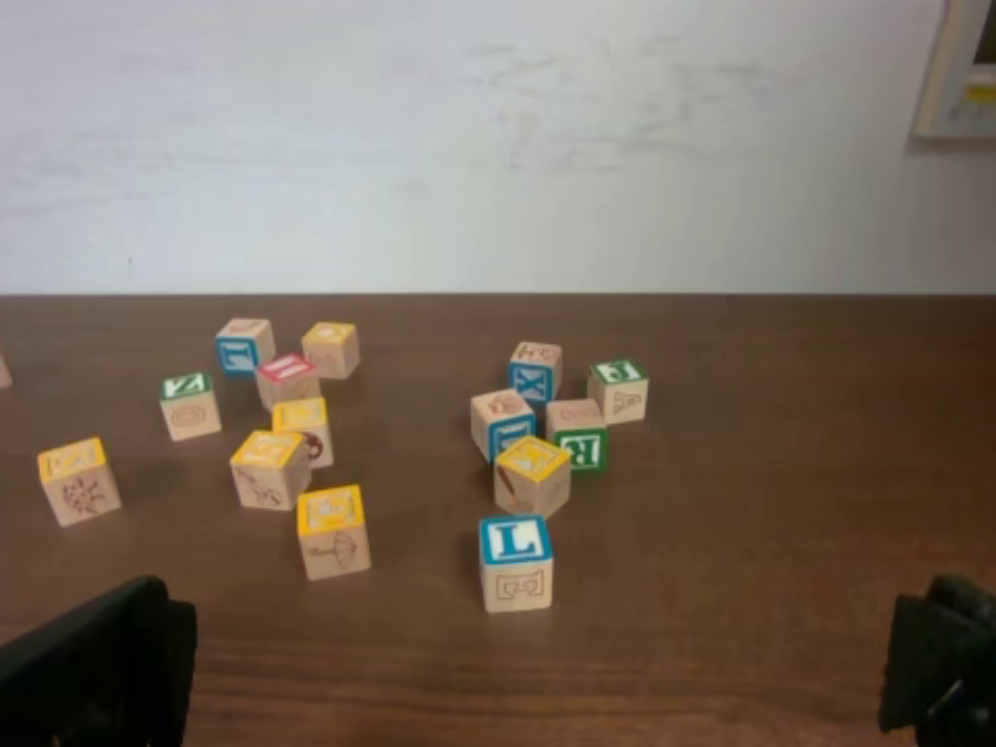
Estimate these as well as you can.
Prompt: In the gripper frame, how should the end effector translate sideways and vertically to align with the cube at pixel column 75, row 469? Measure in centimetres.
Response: 23.1 cm to the left, then 12.5 cm down

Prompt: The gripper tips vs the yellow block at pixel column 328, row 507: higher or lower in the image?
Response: lower

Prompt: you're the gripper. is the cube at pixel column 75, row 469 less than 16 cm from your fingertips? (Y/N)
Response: N

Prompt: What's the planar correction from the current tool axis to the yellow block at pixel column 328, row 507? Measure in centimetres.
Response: 8.7 cm to the left, then 12.5 cm down

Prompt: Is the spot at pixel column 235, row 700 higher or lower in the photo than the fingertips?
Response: lower

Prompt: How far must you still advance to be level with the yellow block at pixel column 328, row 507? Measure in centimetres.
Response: about 19.8 cm

